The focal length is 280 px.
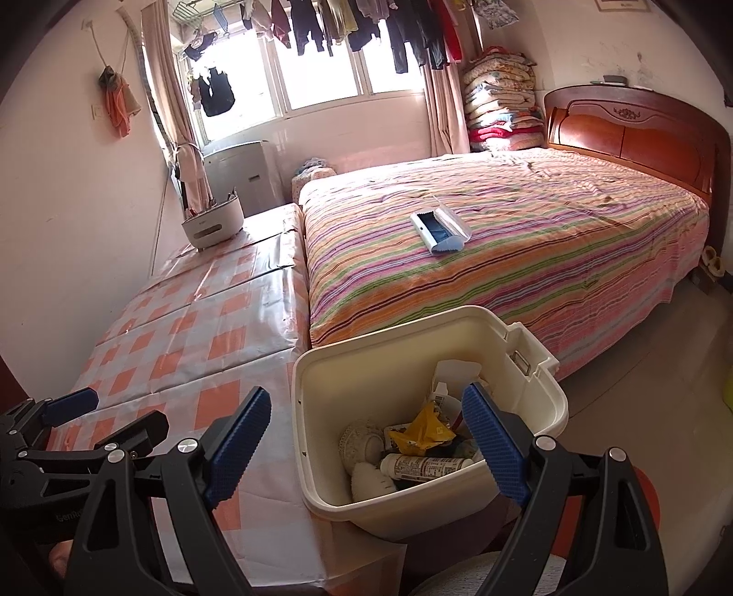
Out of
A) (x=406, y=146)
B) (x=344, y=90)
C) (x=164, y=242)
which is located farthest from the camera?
(x=406, y=146)

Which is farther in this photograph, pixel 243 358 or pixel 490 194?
pixel 490 194

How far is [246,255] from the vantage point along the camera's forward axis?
63.5 centimetres

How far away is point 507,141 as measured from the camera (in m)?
1.857

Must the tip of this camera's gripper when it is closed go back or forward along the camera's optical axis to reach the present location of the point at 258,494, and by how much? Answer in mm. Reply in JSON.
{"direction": "forward", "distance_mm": 41}

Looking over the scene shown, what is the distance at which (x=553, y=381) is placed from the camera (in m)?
0.191

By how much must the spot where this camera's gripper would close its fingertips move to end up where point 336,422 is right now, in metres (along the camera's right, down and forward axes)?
(-0.038, 0.098, 0.194)

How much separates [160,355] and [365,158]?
271.2 cm

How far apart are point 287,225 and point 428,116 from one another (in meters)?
2.540

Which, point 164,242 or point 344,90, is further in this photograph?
point 344,90

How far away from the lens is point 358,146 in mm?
2438

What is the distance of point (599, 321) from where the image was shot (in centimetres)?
49.1

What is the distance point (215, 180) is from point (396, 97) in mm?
1905

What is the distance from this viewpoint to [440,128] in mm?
2294

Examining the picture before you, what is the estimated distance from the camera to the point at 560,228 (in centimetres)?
43.0

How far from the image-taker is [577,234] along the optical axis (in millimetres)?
409

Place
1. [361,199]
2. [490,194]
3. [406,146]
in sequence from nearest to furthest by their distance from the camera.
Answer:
[490,194]
[361,199]
[406,146]

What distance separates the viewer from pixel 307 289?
0.491 meters

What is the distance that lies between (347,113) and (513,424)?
2.921m

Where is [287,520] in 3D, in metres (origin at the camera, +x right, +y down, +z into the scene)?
(-0.055, 0.145, 0.152)

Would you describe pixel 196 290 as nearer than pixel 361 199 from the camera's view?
Yes

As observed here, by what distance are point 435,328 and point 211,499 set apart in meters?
0.268

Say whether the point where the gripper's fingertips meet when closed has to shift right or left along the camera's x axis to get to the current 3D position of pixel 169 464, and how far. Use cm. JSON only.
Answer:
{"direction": "left", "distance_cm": 5.5}

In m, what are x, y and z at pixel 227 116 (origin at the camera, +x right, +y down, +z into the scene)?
(-1.347, -1.901, 2.009)

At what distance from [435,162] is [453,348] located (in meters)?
1.305

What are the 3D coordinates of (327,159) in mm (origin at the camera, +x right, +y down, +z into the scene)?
(-375, -1480, 2443)

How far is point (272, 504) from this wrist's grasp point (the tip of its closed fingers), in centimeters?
13.0
